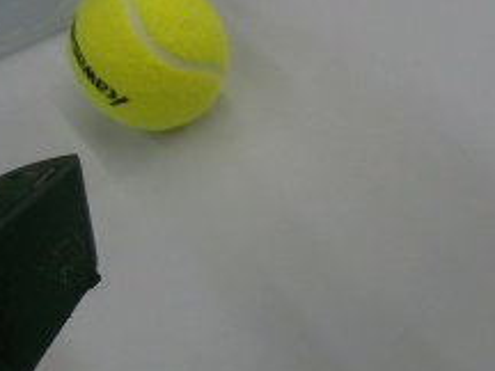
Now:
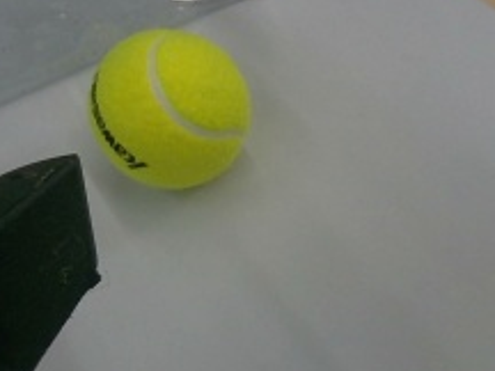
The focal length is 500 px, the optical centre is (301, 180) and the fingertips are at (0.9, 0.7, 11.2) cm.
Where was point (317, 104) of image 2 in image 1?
[295, 54]
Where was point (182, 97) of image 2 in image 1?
[159, 28]
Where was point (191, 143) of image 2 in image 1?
[171, 74]
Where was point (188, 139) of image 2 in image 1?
[168, 71]
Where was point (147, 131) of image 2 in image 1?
[127, 62]
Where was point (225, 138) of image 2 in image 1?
[204, 72]
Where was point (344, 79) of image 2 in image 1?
[321, 31]
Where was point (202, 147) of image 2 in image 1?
[182, 79]
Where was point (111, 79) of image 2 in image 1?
[89, 15]
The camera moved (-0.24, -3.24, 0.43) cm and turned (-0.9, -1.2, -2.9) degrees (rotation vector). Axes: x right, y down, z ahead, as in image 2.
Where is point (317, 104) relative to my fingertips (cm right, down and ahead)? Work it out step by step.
Same point in image 1: (295, 54)
Lens distortion: small
Without the rotation = (295, 54) rotated by (0.9, 1.2, 2.9) degrees = (312, 46)
Disparity in y = 46 − 104 = -58 px
Pixels from centre = 46 − 180 = -134 px
Depth = (focal length × move down − pixels from centre × move ahead) ÷ disparity = (500 × (-3.24) − (-134) × 0.43) ÷ (-58) = (-1620 − (-57.62)) ÷ (-58) = -1562.38 ÷ (-58) = 26.9 cm
Right of the camera = (x − centre x) × depth ÷ focal length = (317 − 301) × 26.9 ÷ 500 = 0.9 cm
Down from the camera = (y − centre y) × depth ÷ focal length = (104 − 180) × 26.9 ÷ 500 = -4.1 cm
Offset = (right, down, depth) − fingertips = (0.9, -4.1, 26.9) − (0.9, 0.7, 11.2) = (0.0, -4.8, 15.7) cm
If I closed now, would that point be between the fingertips? no
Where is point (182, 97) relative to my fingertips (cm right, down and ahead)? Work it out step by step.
Same point in image 1: (159, 28)
Lens distortion: small
Without the rotation = (159, 28) rotated by (0.9, 1.2, 2.9) degrees = (178, 14)
Disparity in y = 14 − 97 = -83 px
Pixels from centre = 14 − 180 = -166 px
Depth = (focal length × move down − pixels from centre × move ahead) ÷ disparity = (500 × (-3.24) − (-166) × 0.43) ÷ (-83) = (-1620 − (-71.38)) ÷ (-83) = -1548.62 ÷ (-83) = 18.7 cm
Right of the camera = (x − centre x) × depth ÷ focal length = (182 − 301) × 18.7 ÷ 500 = -4.5 cm
Down from the camera = (y − centre y) × depth ÷ focal length = (97 − 180) × 18.7 ÷ 500 = -3.1 cm
Offset = (right, down, depth) − fingertips = (-4.5, -3.1, 18.7) − (0.9, 0.7, 11.2) = (-5.4, -3.8, 7.5) cm
If I closed now, would that point be between the fingertips? no
